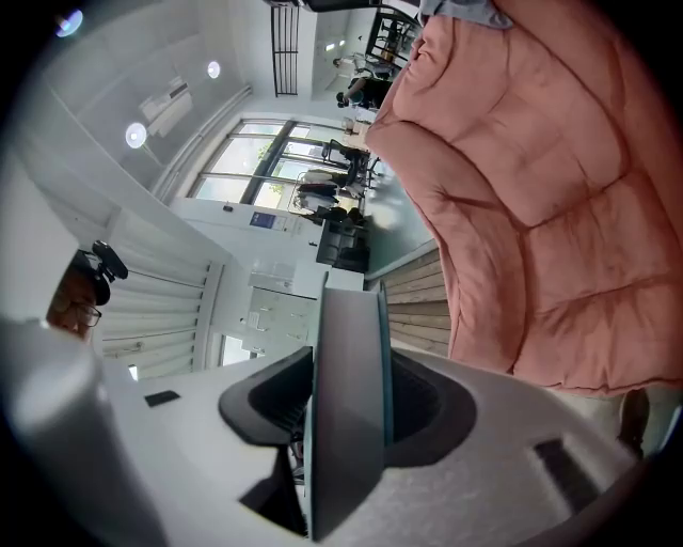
Locate a book and estimate the distance from the camera (metres). Answer: x=347, y=395, 0.07 m
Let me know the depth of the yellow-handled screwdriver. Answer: yellow-handled screwdriver not found
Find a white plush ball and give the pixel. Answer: not in view
